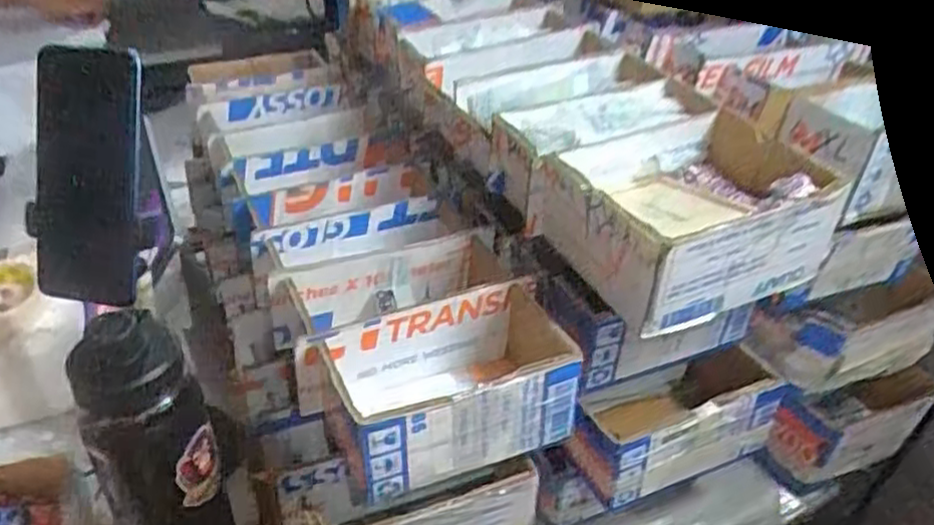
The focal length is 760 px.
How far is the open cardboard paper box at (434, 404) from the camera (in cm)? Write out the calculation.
Endpoints: (329, 433), (579, 348)
Real size ≈ 17.7 cm
Size in the image = √((579 - 329)² + (433 - 348)²) = 264 px
Distance from the camera = focal length · real size / size in the image = 760 · 17.7 / 264 = 51.0 cm
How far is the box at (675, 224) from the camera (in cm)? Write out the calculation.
Endpoints: (525, 208), (842, 208)
Real size ≈ 23.2 cm
Size in the image = 842 - 525 = 317 px
Distance from the camera = focal length · real size / size in the image = 760 · 23.2 / 317 = 55.6 cm
